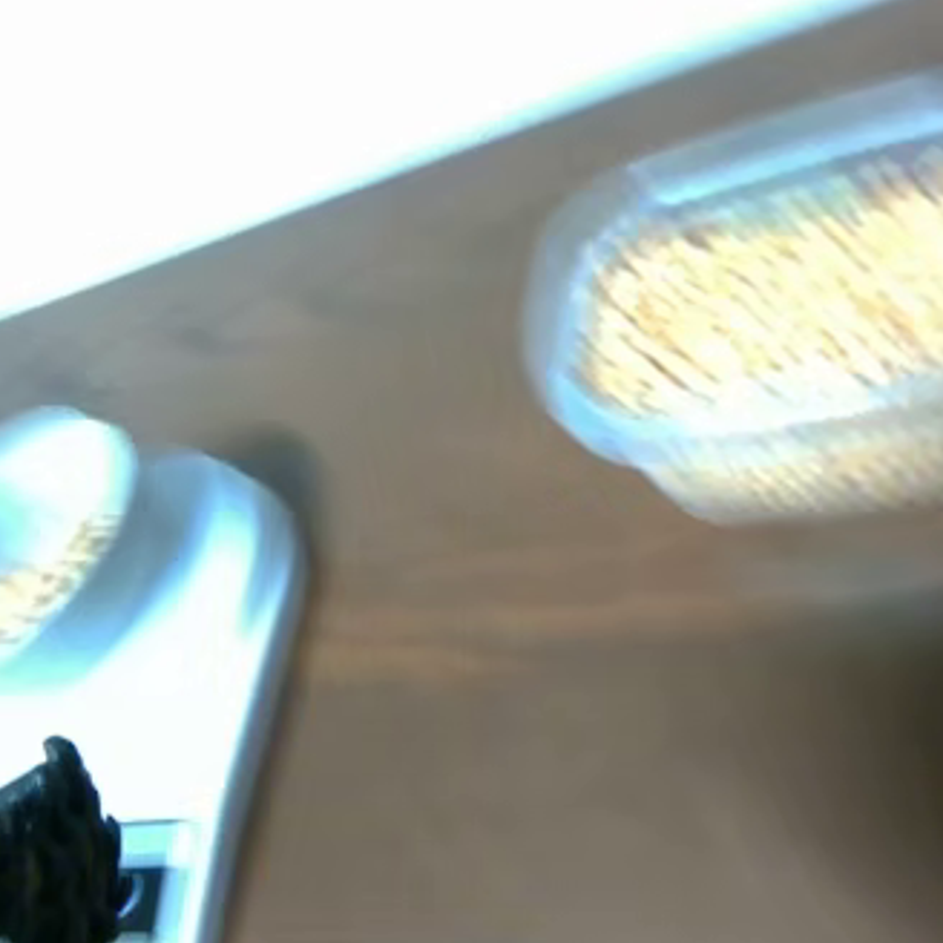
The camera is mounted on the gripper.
how far is the scale at (x=165, y=711) in front of gripper along the direction its pointing
(a) 4.7 inches
(b) 7.8 inches
(c) 12.9 inches
=> b
L/R offset to the scale at (x=165, y=711) from the tips?
(a) left 5.4 inches
(b) right 5.4 inches
=> a
